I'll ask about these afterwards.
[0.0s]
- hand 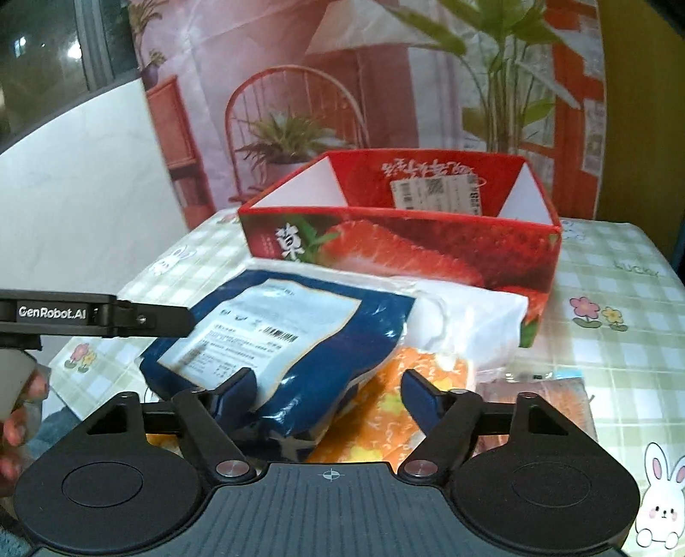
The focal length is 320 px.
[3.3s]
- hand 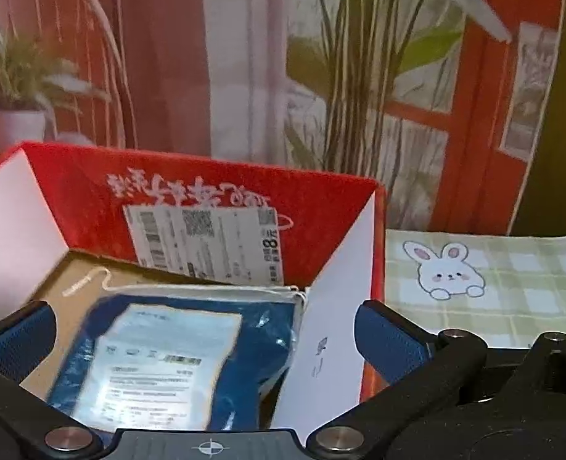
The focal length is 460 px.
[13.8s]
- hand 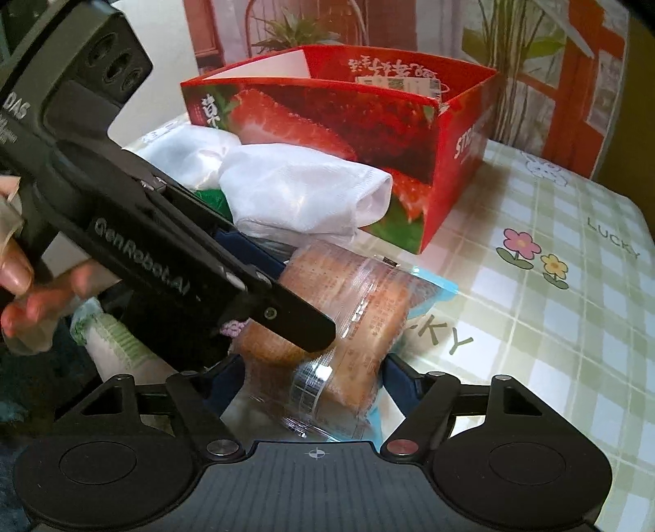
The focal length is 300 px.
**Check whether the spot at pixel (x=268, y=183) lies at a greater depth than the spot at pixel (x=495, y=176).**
No

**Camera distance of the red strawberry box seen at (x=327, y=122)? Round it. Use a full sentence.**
The distance from the camera to the red strawberry box seen at (x=327, y=122) comes out to 21cm.

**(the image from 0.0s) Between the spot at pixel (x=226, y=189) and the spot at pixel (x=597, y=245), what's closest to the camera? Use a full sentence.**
Of the spot at pixel (x=597, y=245) and the spot at pixel (x=226, y=189), the one nearer the lens is the spot at pixel (x=597, y=245).

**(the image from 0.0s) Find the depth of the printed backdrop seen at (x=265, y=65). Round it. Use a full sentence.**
The camera is separated from the printed backdrop seen at (x=265, y=65) by 61cm.

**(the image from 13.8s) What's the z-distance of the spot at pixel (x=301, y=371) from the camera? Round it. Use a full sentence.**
The image puts the spot at pixel (x=301, y=371) at a depth of 13cm.

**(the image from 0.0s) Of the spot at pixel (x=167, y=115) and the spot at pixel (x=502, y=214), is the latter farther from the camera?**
No

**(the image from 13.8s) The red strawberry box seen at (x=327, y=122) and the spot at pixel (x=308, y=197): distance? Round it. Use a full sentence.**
A straight line from the red strawberry box seen at (x=327, y=122) to the spot at pixel (x=308, y=197) would be 7cm long.

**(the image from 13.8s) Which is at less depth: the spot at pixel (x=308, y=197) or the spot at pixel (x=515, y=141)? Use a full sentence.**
Comparing the spot at pixel (x=308, y=197) with the spot at pixel (x=515, y=141), the nearer to the camera is the spot at pixel (x=308, y=197).

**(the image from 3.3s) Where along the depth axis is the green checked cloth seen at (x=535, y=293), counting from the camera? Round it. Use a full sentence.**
The camera is separated from the green checked cloth seen at (x=535, y=293) by 42cm.

